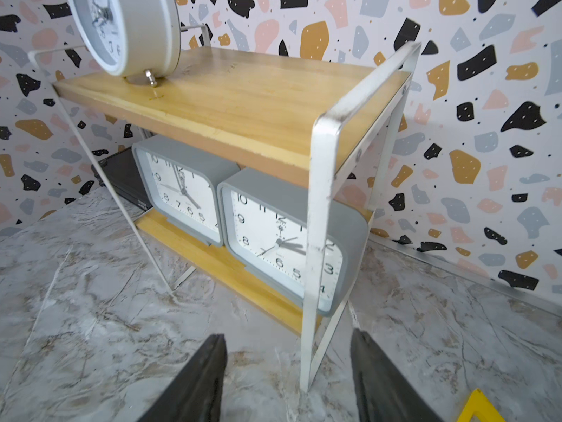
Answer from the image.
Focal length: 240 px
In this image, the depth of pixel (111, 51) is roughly 8.3 inches.
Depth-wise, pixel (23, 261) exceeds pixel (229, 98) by 12.7 inches.
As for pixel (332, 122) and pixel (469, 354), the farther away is pixel (469, 354).
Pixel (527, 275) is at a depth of 16.6 inches.
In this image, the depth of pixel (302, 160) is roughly 4.8 inches.
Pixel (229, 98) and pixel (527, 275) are 22.9 inches apart.
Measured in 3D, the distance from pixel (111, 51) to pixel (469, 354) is 22.3 inches.
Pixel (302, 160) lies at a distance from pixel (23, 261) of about 27.0 inches.
